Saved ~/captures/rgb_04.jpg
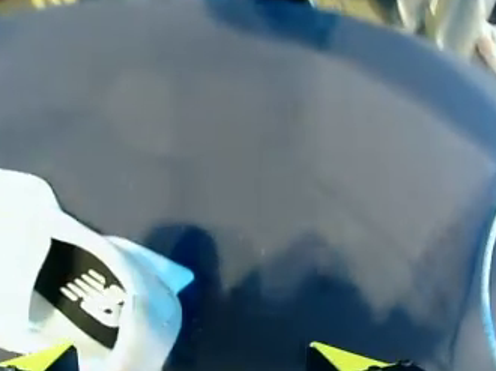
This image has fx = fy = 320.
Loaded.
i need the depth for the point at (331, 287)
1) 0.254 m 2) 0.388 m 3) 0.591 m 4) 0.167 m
1
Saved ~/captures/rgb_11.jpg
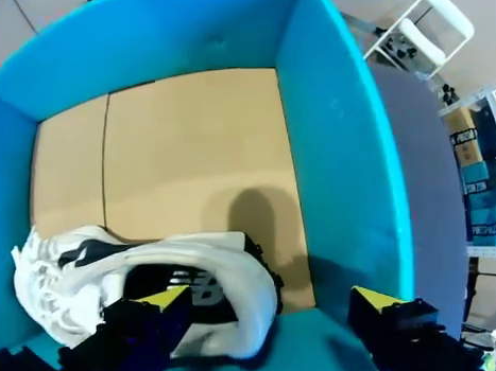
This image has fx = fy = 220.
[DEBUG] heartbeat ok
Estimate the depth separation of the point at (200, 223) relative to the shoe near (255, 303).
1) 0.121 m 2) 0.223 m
1
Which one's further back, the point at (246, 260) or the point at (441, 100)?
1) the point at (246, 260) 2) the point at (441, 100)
2
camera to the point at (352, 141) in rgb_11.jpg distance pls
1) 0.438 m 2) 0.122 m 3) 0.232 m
2
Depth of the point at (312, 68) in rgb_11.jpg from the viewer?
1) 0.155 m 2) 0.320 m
1
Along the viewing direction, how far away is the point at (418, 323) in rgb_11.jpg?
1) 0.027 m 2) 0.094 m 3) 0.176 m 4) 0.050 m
4
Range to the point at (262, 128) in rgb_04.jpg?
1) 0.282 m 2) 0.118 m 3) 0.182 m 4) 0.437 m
1
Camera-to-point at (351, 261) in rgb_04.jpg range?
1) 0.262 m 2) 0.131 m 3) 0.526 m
1
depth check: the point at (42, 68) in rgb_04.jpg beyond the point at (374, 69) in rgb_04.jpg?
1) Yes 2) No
2
